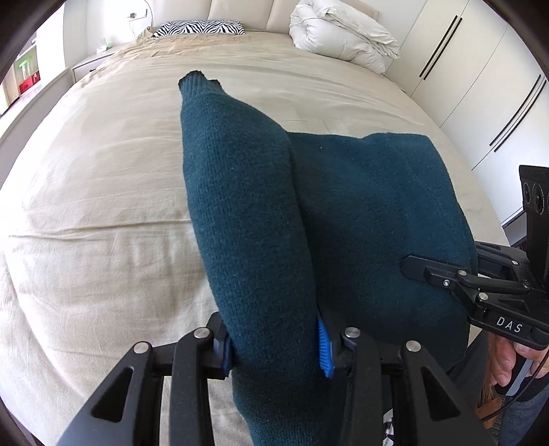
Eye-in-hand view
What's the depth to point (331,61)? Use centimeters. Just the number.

78.3

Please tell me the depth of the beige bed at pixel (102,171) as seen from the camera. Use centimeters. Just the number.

21.3

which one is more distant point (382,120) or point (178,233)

point (382,120)

